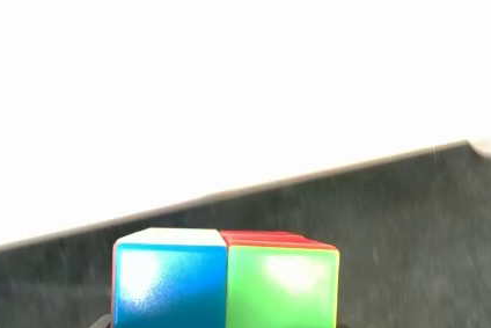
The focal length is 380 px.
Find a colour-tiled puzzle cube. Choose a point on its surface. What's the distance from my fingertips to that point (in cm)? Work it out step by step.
Where the fingertips would meet: at (223, 325), depth ~ 9.9 cm
Colour-tiled puzzle cube: at (226, 293), depth ~ 8.7 cm
Ahead = object depth - fingertip depth = 8.7 - 9.9 = -1.2 cm
Right of the fingertips ~ 0.1 cm
Down from the fingertips ~ -1.1 cm
Distance = sqrt(ahead**2 + right**2 + down**2) = sqrt((-1.2)**2 + 0.1**2 + (-1.1)**2) = 1.6 cm
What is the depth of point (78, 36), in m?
0.22
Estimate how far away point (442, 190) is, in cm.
30.1
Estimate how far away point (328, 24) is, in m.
0.24
